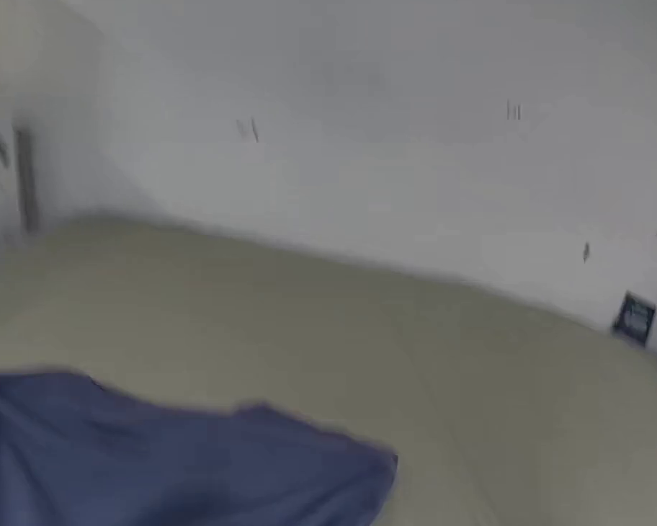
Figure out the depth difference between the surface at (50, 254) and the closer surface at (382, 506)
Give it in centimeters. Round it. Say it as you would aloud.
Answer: thirty-three centimetres
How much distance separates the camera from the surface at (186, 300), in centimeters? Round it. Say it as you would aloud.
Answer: fifty-eight centimetres
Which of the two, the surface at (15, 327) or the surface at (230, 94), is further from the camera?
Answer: the surface at (230, 94)
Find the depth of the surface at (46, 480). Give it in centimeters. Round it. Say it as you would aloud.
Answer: twenty-three centimetres
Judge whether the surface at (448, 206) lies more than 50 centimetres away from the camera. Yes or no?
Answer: yes
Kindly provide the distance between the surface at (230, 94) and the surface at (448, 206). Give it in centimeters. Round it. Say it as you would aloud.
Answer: fifty-nine centimetres
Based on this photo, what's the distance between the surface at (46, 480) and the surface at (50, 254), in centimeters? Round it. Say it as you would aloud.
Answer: fifty-four centimetres
